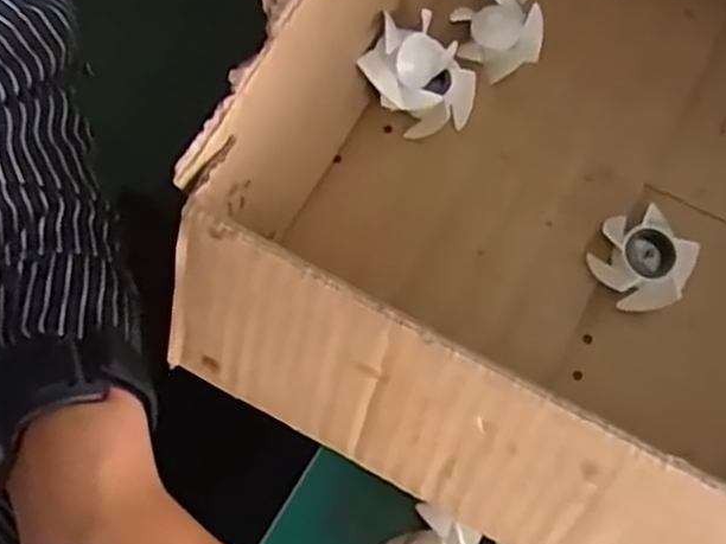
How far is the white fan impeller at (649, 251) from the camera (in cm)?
37.6
